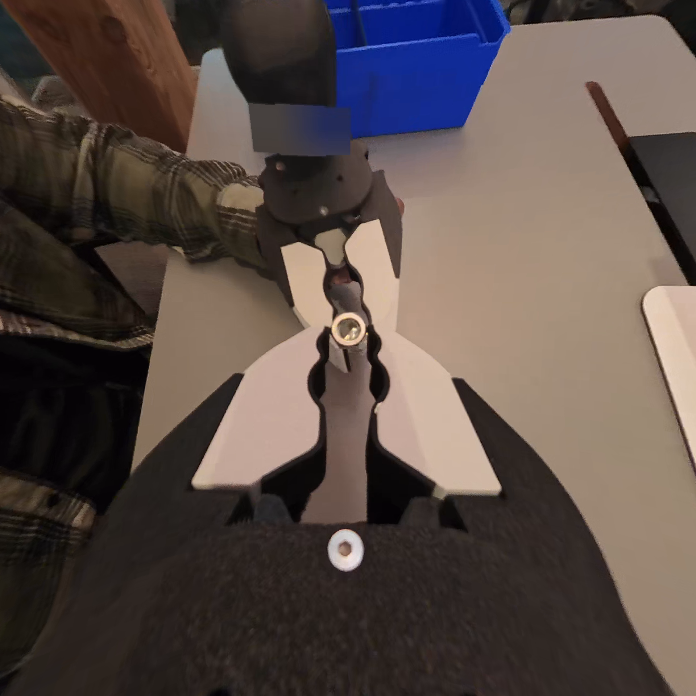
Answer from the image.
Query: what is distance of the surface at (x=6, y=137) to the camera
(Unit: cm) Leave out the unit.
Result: 25.9
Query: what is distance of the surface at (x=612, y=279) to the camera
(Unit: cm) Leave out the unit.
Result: 32.2
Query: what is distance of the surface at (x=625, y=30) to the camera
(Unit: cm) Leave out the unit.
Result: 47.0
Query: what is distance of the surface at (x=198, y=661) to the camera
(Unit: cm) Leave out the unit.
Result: 3.8
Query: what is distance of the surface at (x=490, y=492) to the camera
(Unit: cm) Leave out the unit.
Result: 6.3
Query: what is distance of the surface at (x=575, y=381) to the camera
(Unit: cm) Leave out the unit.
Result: 28.6
